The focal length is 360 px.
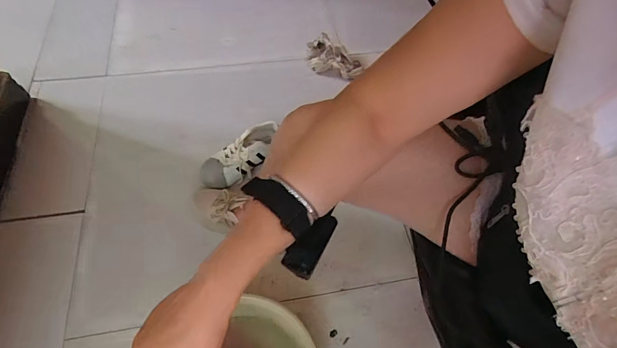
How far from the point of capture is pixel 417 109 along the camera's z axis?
32.8 centimetres

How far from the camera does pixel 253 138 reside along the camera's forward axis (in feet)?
3.250

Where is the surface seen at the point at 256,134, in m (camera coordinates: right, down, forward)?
(-0.143, -0.108, 0.991)

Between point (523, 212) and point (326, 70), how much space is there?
37.24 inches

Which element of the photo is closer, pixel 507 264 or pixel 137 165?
pixel 507 264

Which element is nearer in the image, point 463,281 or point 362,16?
point 463,281

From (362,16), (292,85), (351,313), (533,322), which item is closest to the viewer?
(533,322)

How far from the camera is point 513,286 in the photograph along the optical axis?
0.469 m

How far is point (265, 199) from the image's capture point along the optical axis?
0.335 m

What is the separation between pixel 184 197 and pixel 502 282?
0.726 m

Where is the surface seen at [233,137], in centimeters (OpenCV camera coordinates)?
(-22.3, -10.9, 105.9)

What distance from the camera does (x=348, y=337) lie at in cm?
76.8

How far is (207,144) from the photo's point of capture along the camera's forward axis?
102.5cm

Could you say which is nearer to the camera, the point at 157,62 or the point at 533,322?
the point at 533,322

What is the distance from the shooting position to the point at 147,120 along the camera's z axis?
103.1 cm

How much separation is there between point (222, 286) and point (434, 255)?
0.324 metres

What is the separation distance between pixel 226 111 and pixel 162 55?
30.9cm

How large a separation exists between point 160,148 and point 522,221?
3.008 feet

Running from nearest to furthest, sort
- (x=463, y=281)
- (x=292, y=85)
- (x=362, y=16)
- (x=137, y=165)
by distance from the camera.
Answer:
(x=463, y=281), (x=137, y=165), (x=292, y=85), (x=362, y=16)

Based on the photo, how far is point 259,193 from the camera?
1.119 feet

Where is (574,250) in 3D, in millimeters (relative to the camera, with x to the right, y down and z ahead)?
(180, 52, 243)

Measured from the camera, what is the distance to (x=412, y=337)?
0.767 metres
